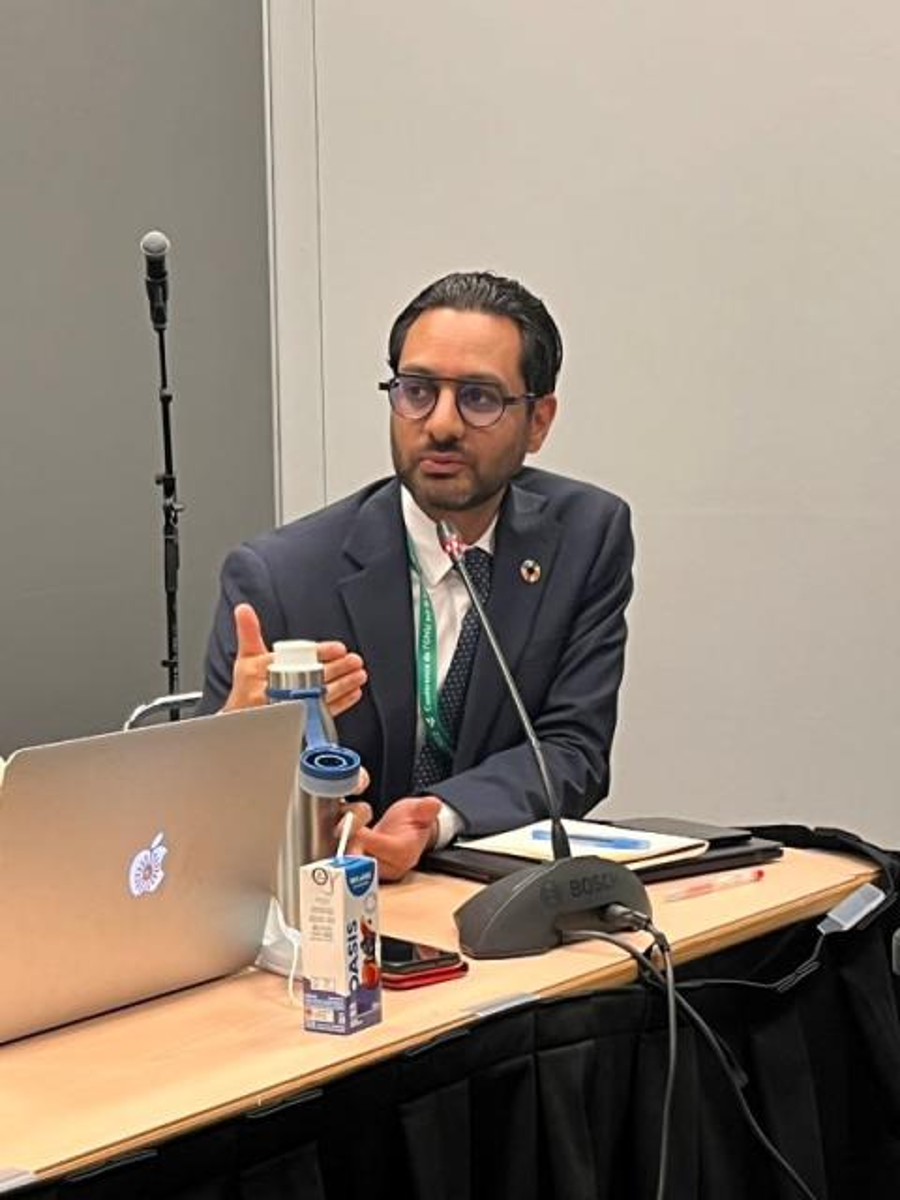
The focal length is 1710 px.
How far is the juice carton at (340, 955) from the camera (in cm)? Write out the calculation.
Opposite edges: (338, 857), (342, 1035)
Physical size across the line of sight ≈ 14.0 cm
Size in the image = √((342 − 338)² + (1035 − 857)²) = 178 px
Distance = focal length × physical size / size in the image = 1710 × 14.0 / 178 = 134.5 cm
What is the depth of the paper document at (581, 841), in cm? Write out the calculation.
Opposite edges: (473, 840), (697, 854)
Physical size across the line of sight ≈ 25.0 cm
Size in the image = √((697 − 473)² + (854 − 840)²) = 224 px
Distance = focal length × physical size / size in the image = 1710 × 25.0 / 224 = 190.8 cm
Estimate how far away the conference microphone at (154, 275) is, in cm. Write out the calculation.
Opposite edges: (154, 231), (154, 331)
Physical size across the line of sight ≈ 18.4 cm
Size in the image = 331 − 231 = 100 px
Distance = focal length × physical size / size in the image = 1710 × 18.4 / 100 = 314.6 cm
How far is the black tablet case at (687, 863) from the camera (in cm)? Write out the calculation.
Opposite edges: (430, 854), (783, 854)
Physical size across the line of sight ≈ 39.0 cm
Size in the image = 783 − 430 = 353 px
Distance = focal length × physical size / size in the image = 1710 × 39.0 / 353 = 188.9 cm
